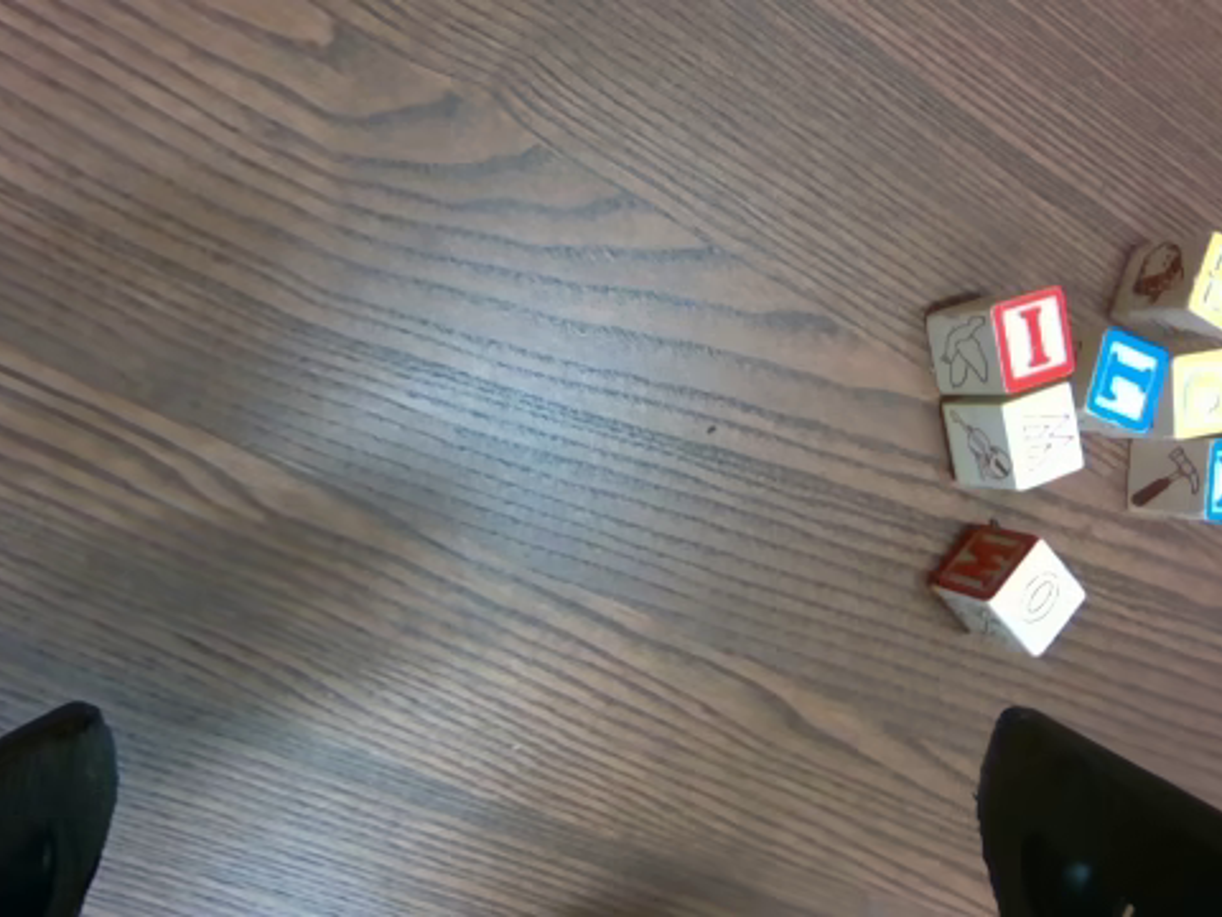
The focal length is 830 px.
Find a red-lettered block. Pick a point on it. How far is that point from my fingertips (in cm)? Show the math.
Where the fingertips would meet: pixel (526, 753), depth ≈ 9.5 cm
Red-lettered block: pixel (1004, 584), depth ≈ 27.4 cm
Forward = object depth − fingertip depth = 27.4 − 9.5 = 17.9 cm
Right of the fingertips ≈ 15.8 cm
Down from the fingertips ≈ 0.8 cm
Distance = √(forward² + right² + down²) = √(17.9² + 15.8² + 0.8²) = 23.9 cm
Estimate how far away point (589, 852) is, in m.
0.273
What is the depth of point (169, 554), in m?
0.232
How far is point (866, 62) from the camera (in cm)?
28.3
